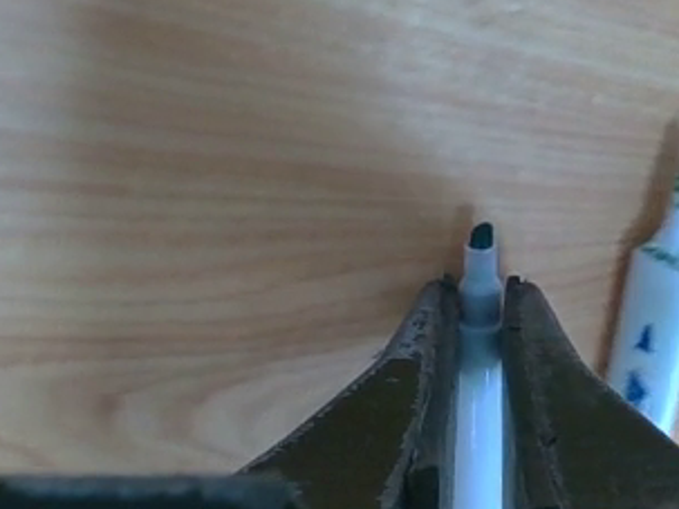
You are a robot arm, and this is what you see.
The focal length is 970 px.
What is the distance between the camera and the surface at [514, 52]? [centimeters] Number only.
13.8
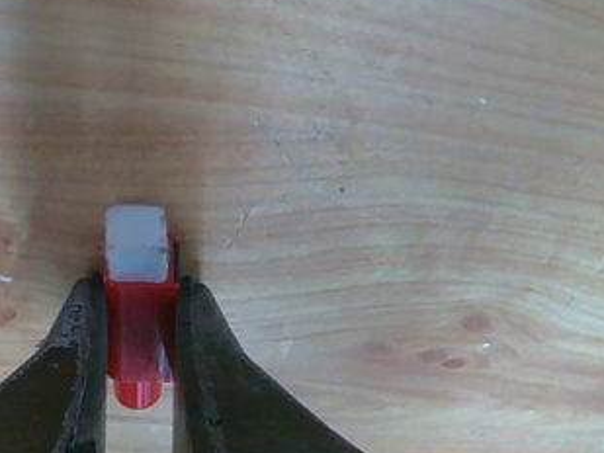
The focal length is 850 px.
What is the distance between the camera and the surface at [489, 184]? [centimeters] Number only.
14.6
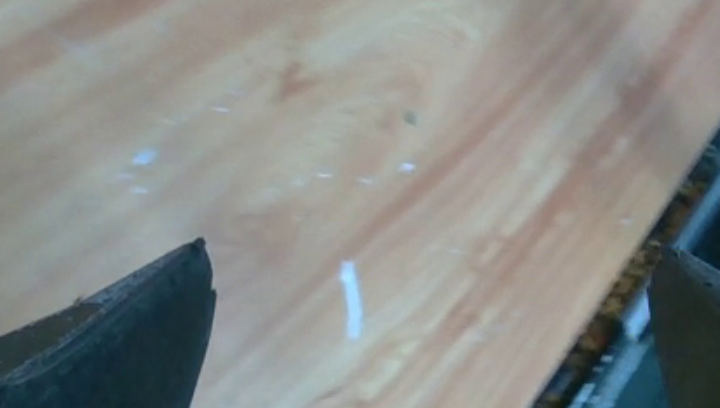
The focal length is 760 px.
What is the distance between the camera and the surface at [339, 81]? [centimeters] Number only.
35.5
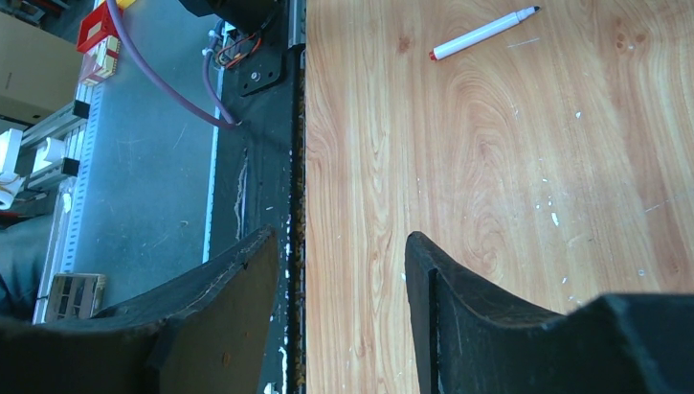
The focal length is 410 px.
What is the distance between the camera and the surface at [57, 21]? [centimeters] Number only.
402.0
